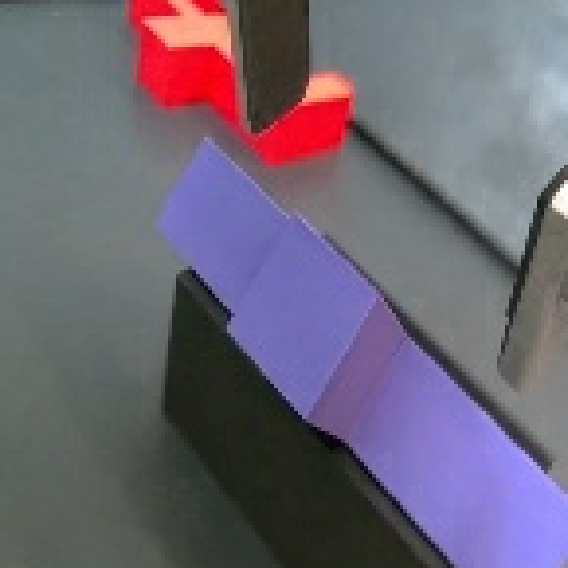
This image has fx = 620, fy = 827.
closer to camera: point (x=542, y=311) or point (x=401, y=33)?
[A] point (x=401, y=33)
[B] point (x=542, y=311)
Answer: B
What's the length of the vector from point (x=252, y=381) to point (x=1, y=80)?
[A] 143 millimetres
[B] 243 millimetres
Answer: B
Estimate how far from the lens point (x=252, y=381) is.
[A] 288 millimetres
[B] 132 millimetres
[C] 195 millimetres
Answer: C
